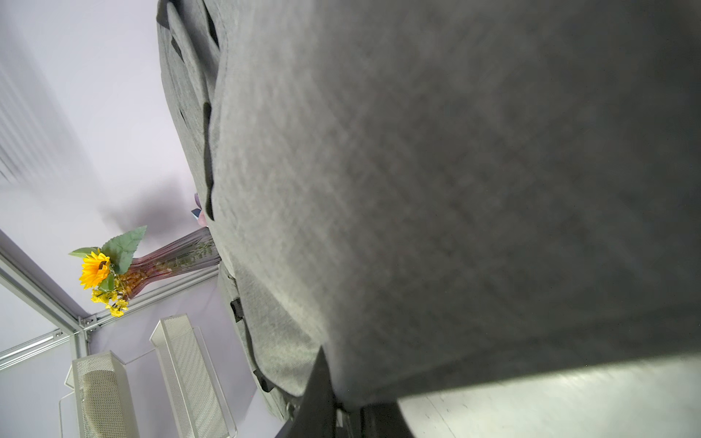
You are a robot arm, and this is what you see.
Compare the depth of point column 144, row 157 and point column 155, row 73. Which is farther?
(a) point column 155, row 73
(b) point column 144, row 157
(b) point column 144, row 157
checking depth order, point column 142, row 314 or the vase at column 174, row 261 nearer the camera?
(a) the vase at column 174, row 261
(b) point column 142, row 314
(a) the vase at column 174, row 261
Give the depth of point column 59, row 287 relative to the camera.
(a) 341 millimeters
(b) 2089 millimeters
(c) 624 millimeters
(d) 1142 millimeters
(c) 624 millimeters
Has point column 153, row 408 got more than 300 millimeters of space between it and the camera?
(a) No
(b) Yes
(b) Yes
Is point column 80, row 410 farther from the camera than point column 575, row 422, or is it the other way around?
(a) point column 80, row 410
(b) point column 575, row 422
(a) point column 80, row 410
